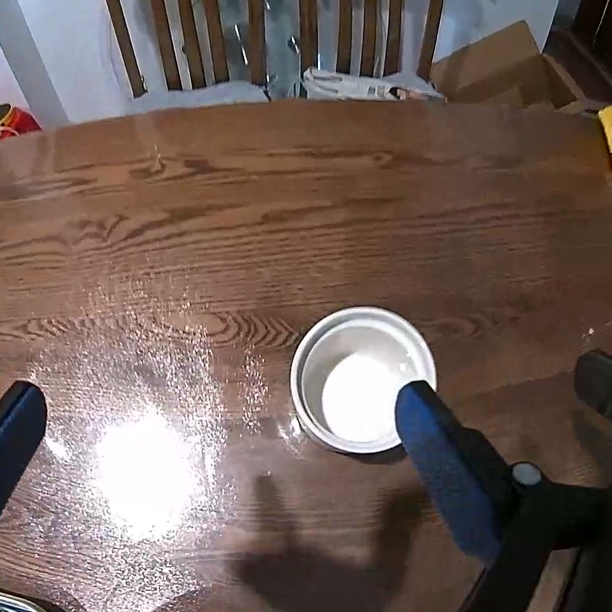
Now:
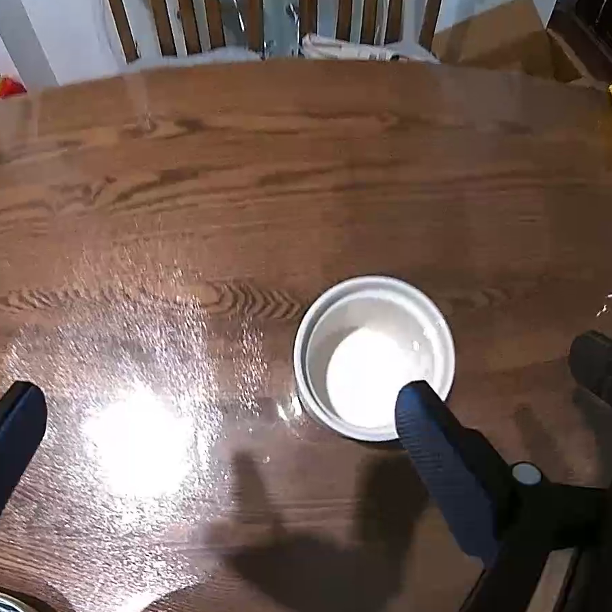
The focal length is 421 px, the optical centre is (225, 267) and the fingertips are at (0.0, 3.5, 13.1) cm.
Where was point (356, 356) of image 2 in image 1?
[349, 379]
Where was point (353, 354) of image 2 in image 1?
[346, 377]
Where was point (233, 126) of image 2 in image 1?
[237, 167]
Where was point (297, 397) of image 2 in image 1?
[295, 417]
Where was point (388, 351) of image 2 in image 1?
[379, 374]
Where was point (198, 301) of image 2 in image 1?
[205, 331]
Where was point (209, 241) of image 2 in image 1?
[215, 275]
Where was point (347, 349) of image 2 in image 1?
[340, 372]
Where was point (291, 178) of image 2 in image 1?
[292, 216]
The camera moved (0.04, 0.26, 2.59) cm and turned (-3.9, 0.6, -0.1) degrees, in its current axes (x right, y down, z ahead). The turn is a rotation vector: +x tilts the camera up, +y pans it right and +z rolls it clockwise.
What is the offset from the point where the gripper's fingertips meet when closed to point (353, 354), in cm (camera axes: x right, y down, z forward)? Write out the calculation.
In image 1: (346, 377)
Lens distortion: too large to triangulate
Estimated depth ≈ 24.0 cm
Right of the camera ≈ 7.7 cm
Down from the camera ≈ 5.2 cm
Offset = (right, down, depth) - fingertips = (7.7, 5.2, 24.0) - (0.0, 3.5, 13.1) = (7.7, 1.7, 10.9) cm
If I closed now, would that point be between the fingertips? no
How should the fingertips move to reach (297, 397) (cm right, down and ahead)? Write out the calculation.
In image 1: (295, 417)
Lens distortion: too large to triangulate
Estimated depth ≈ 24.3 cm
Right of the camera ≈ 4.3 cm
Down from the camera ≈ 7.9 cm
Offset = (right, down, depth) - fingertips = (4.3, 7.9, 24.3) - (0.0, 3.5, 13.1) = (4.3, 4.4, 11.2) cm
If I closed now, would that point be between the fingertips? no
